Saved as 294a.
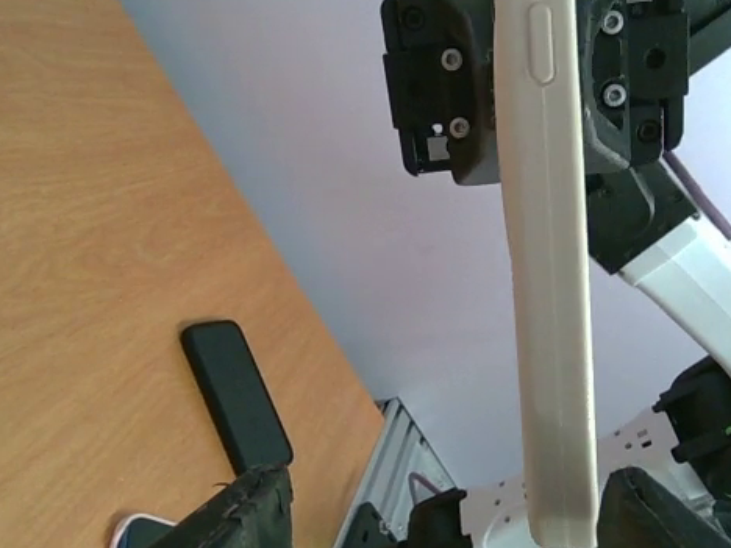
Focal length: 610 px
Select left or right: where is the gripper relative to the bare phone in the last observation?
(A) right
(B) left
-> (A) right
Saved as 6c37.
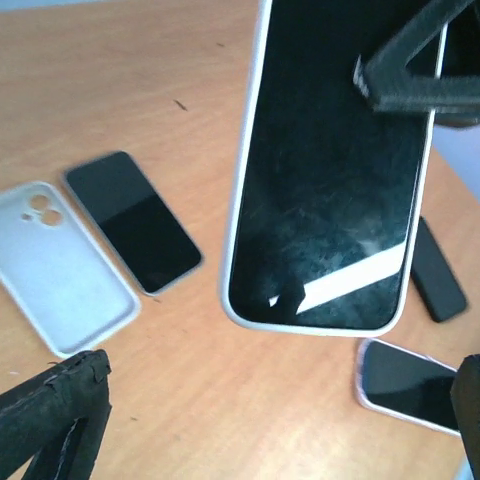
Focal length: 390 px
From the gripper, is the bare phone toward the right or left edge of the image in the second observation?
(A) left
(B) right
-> (A) left
